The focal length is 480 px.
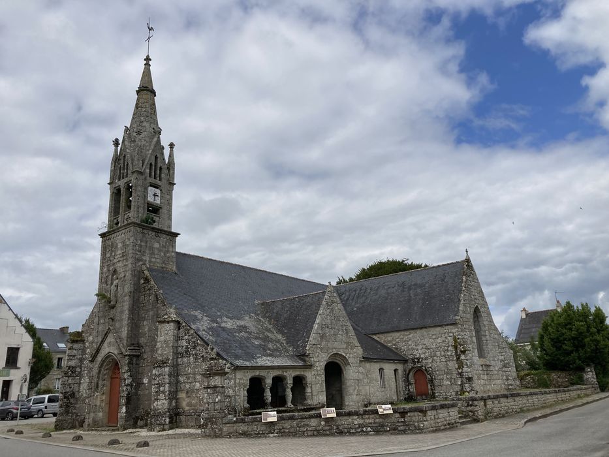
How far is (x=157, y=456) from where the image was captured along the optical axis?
41.2 feet

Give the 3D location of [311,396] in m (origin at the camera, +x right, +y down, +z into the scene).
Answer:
(0.28, 7.22, 20.59)

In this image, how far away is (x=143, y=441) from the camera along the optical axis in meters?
15.3

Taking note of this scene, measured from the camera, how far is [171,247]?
79.3 feet

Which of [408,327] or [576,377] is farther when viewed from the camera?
[576,377]

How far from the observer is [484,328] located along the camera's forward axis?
29.0 m

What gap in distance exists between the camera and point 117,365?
22.2m

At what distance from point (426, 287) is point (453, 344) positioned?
15.4ft

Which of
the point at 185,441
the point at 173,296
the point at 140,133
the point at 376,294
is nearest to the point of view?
the point at 185,441

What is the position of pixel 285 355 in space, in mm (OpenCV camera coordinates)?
(-831, 5576, 21047)

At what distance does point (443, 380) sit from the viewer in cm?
2634

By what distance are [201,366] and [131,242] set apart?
23.9 ft

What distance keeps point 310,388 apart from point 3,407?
22.2 metres

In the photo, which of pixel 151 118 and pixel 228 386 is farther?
pixel 151 118

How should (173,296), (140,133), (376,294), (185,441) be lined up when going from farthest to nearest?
(376,294) > (140,133) > (173,296) > (185,441)

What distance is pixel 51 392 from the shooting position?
45.2 meters

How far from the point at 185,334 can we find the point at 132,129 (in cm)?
1202

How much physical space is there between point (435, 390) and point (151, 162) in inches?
774

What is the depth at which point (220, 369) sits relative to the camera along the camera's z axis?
59.0 ft

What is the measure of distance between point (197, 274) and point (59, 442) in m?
9.89

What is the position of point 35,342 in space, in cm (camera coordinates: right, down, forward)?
(-2282, 966, 4066)

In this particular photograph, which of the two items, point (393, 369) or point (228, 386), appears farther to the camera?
point (393, 369)

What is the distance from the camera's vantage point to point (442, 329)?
26828mm
